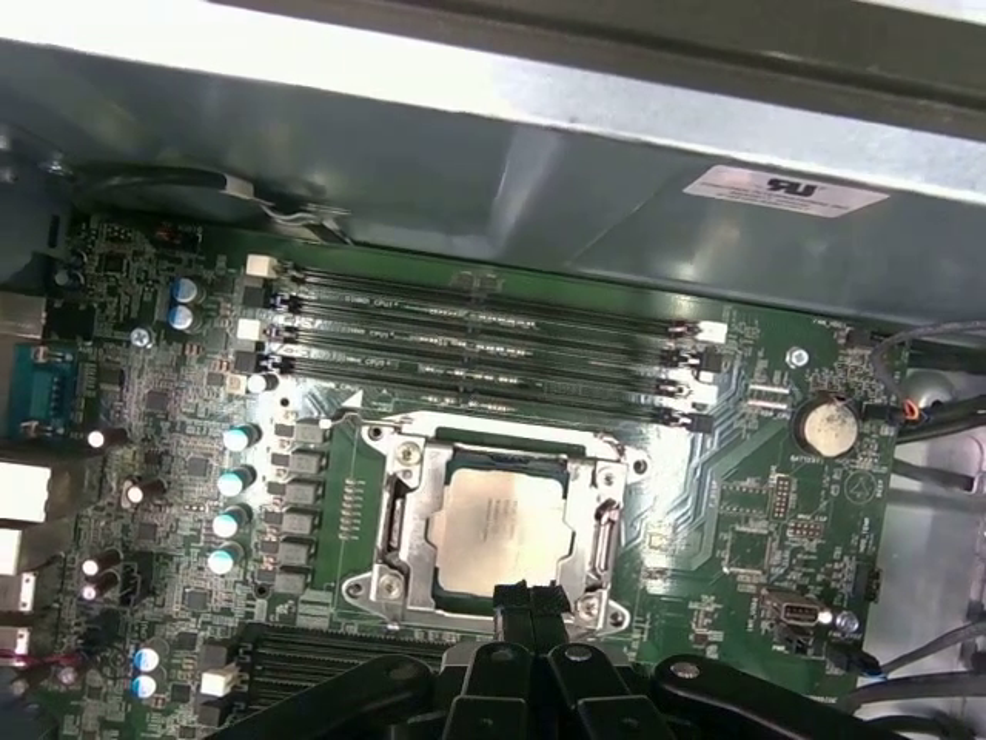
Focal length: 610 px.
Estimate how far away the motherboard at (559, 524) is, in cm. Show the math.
Real size ≈ 28.5 cm
Edge pixels: (99, 475), (875, 558)
Apparent size = sqrt((875 - 99)^2 + (558 - 475)^2) = 780 px
Distance from the camera = focal length * real size / apparent size = 610 * 28.5 / 780 = 22.3 cm
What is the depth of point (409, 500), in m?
0.210
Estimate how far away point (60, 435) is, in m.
0.207
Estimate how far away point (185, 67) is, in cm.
6.3
